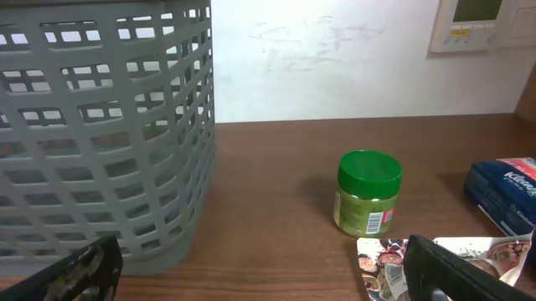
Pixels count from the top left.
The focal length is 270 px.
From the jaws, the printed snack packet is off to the right as seen in the photo.
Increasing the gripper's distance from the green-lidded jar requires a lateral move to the left.
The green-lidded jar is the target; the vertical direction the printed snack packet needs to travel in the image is up.
